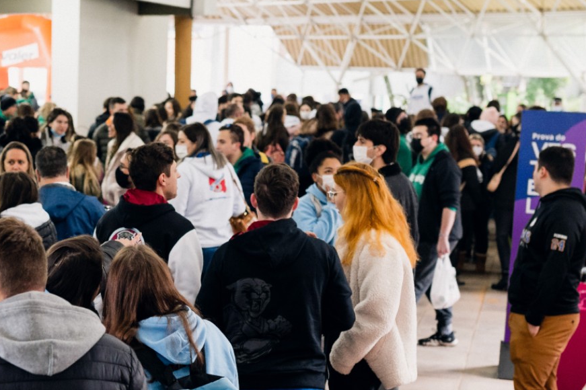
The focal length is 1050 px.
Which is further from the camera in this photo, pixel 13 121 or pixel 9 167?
pixel 13 121

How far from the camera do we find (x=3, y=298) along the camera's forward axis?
2.58 m

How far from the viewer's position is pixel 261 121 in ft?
49.3

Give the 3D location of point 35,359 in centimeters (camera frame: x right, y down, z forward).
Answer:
(-60, 38, 237)

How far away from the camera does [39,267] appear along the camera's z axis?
2609mm

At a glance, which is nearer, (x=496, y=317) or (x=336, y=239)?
(x=336, y=239)

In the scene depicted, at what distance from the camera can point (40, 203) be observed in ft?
18.9

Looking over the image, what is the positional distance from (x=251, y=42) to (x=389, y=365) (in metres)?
49.4

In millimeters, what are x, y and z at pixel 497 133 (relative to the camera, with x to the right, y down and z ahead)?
(2662, -799, 14325)

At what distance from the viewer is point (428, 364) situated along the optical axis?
8.44 m

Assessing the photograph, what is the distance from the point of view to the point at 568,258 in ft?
18.1

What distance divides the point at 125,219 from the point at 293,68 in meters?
47.3

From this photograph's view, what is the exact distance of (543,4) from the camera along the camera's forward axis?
130ft

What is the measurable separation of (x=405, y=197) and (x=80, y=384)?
4.98 metres

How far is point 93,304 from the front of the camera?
11.4 ft

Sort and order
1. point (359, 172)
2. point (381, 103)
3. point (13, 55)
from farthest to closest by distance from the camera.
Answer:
1. point (381, 103)
2. point (13, 55)
3. point (359, 172)

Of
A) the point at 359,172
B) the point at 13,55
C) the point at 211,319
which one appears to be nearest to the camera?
the point at 211,319

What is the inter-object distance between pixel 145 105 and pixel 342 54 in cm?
3058

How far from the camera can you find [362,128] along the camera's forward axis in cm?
684

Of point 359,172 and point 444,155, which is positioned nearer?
point 359,172

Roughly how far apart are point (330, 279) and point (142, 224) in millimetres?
1137

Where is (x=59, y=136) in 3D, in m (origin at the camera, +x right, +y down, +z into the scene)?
(-2.49, -0.63, 11.06)

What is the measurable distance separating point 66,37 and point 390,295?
480 inches
